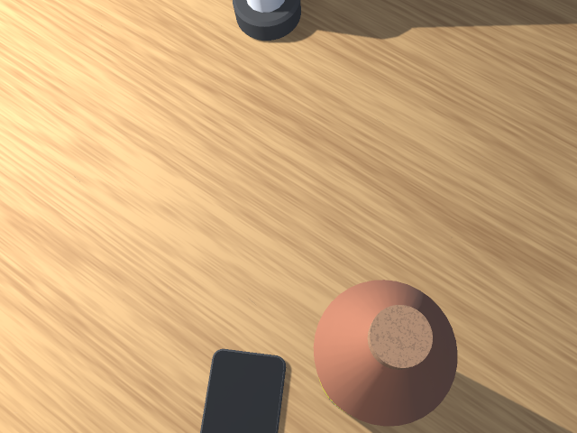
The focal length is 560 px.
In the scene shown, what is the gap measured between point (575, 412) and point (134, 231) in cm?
49.1

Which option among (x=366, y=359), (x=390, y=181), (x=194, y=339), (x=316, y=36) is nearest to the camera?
(x=366, y=359)

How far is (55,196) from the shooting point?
64.5 cm

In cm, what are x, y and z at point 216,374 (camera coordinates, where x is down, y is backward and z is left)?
(16.0, -56.2, 7.3)

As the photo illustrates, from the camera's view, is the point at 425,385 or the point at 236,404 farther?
the point at 236,404

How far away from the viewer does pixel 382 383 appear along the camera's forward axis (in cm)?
29.7

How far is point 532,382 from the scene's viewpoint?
548 mm

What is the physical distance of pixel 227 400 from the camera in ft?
1.816

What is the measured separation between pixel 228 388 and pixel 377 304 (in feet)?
0.971

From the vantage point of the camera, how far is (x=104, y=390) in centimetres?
57.2

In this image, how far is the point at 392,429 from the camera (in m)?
0.543

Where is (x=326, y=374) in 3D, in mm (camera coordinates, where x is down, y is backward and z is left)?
(94, -331, -23)

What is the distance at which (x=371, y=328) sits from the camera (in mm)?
270

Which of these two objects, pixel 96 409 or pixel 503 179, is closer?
pixel 96 409

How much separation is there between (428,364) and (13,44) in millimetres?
673

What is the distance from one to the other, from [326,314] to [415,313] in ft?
0.281

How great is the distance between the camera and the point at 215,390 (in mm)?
557
